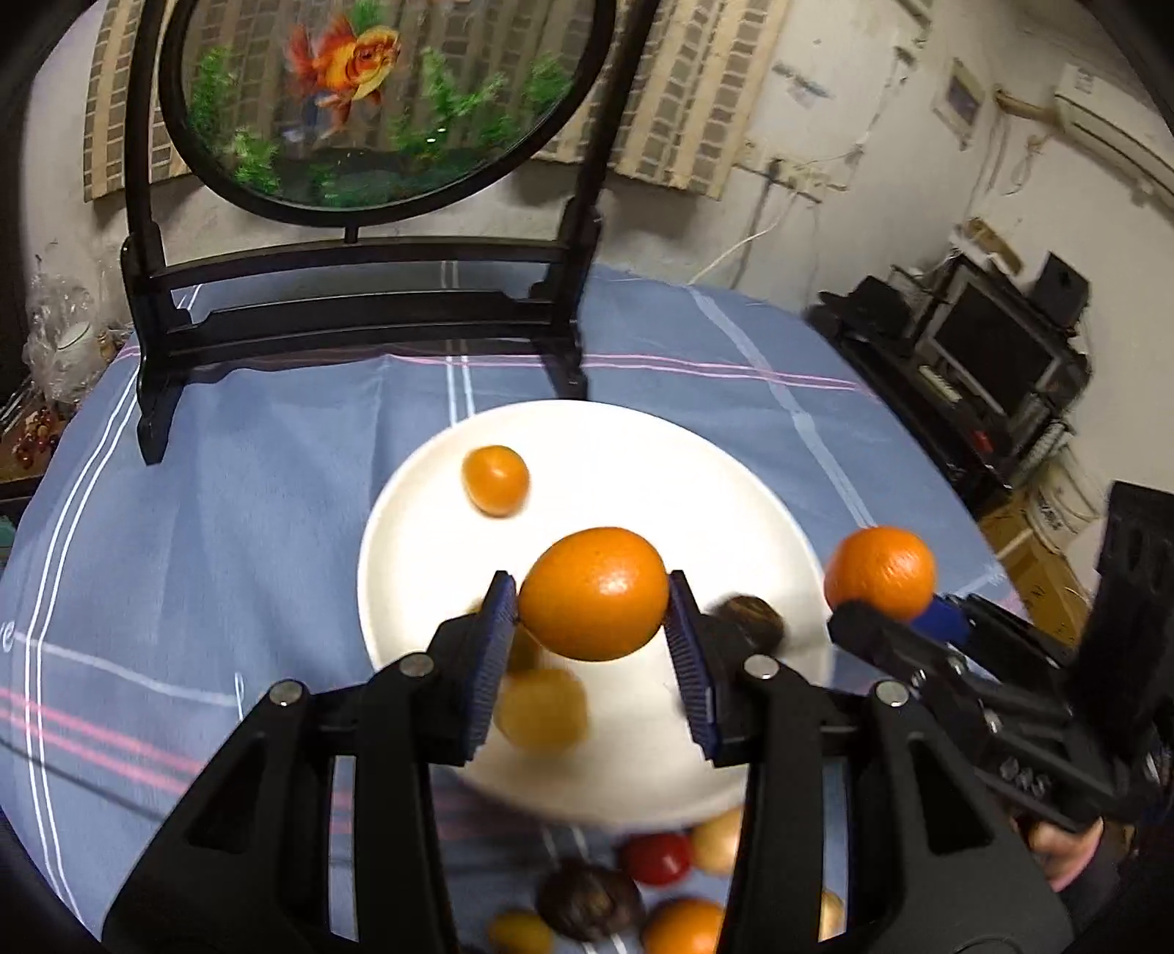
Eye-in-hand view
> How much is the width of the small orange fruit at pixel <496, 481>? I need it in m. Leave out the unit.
0.037
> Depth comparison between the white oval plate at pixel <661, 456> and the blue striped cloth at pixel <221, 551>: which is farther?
white oval plate
